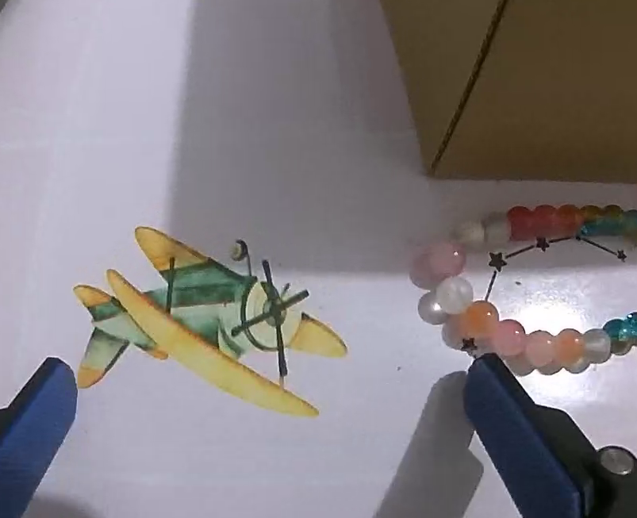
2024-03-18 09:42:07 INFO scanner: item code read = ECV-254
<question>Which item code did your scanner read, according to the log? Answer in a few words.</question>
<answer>ECV-254</answer>
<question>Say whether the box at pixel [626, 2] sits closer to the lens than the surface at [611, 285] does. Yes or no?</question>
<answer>Yes</answer>
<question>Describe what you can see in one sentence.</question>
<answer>Two blue gripper fingers are open over a pale surface with a green and yellow propeller plane picture, a string of colourful beads and a brown cardboard box.</answer>
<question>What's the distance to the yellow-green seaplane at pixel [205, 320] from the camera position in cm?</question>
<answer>12.0 centimeters</answer>
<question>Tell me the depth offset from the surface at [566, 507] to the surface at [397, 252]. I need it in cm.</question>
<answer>6.7 centimeters</answer>
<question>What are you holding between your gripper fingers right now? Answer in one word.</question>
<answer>Nothing</answer>
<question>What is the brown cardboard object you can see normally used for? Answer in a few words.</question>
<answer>Packing or storing things</answer>
